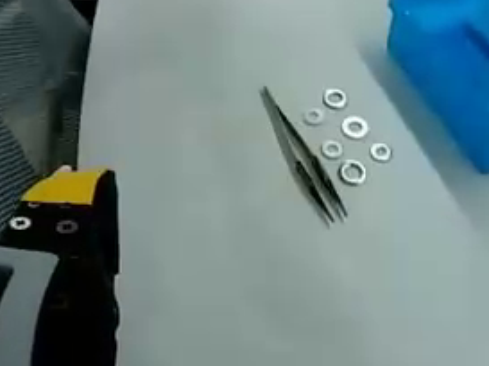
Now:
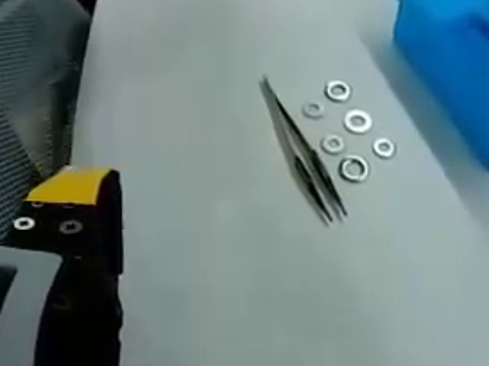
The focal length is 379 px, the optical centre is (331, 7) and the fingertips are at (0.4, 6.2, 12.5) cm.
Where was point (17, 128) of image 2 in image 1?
[16, 133]
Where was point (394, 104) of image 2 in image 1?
[390, 111]
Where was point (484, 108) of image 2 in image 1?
[475, 113]
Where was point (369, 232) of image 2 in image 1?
[366, 233]
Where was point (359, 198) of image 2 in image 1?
[357, 200]
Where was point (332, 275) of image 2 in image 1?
[335, 274]
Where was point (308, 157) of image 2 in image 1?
[309, 161]
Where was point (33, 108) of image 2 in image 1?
[31, 113]
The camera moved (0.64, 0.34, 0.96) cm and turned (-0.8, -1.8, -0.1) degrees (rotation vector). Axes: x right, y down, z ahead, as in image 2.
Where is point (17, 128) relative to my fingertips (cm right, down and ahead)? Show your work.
Match in image 1: (16, 133)
Lens distortion: too large to triangulate
Estimated depth ≈ 19.1 cm
Right of the camera ≈ -22.5 cm
Down from the camera ≈ 8.6 cm
Offset = (right, down, depth) - fingertips = (-22.5, 8.6, 19.1) - (0.4, 6.2, 12.5) = (-22.9, 2.4, 6.6) cm
Between the fingers? no
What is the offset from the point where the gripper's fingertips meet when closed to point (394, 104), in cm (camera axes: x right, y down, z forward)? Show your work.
Match in image 1: (390, 111)
Lens distortion: small
With the camera's turn undone = (390, 111) rotated by (0.8, 1.8, 0.1) degrees = (402, 106)
Shift in x = 402 - 394 = 8 px, too small to triangulate
Estimated depth ≈ 27.2 cm
Right of the camera ≈ 4.7 cm
Down from the camera ≈ 7.2 cm
Offset = (right, down, depth) - fingertips = (4.7, 7.2, 27.2) - (0.4, 6.2, 12.5) = (4.3, 1.0, 14.7) cm
Between the fingers? no
